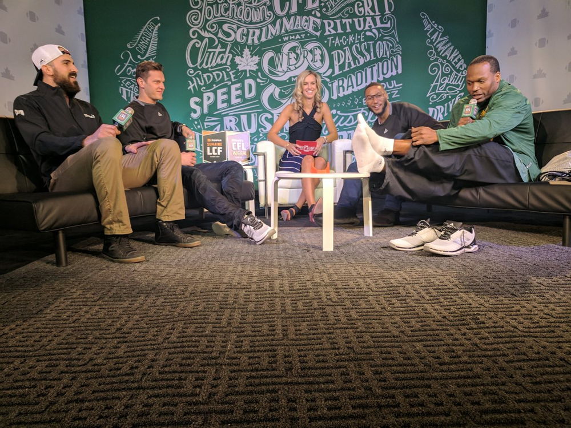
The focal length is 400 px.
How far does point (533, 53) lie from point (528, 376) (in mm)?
4014

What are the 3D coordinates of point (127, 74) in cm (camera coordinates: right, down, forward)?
(-172, -152, 433)

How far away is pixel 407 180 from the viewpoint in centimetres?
222

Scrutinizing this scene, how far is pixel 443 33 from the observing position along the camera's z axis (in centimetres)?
430

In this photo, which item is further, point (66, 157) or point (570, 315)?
point (66, 157)

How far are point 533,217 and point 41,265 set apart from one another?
3.29 meters

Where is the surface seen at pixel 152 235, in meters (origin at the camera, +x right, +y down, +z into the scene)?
(-0.83, 0.14, 2.50)

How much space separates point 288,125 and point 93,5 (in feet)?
7.95

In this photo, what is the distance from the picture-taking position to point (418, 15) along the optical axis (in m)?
4.28

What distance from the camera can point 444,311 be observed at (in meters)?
1.08

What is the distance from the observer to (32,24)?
11.2 feet

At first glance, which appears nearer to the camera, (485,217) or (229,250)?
(229,250)

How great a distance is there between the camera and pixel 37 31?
11.5 ft

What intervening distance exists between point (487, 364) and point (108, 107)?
4535 millimetres

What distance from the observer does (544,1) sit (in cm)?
358

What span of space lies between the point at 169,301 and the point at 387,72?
12.7 feet

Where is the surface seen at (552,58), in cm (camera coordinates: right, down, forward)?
(241, -140, 359)

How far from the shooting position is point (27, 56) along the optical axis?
3.38 meters

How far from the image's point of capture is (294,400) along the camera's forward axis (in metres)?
0.68

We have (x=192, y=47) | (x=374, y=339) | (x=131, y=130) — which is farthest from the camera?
(x=192, y=47)

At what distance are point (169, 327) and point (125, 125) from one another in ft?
4.30

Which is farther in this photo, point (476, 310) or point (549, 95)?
point (549, 95)

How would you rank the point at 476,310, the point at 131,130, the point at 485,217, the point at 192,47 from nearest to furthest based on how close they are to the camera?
1. the point at 476,310
2. the point at 131,130
3. the point at 485,217
4. the point at 192,47
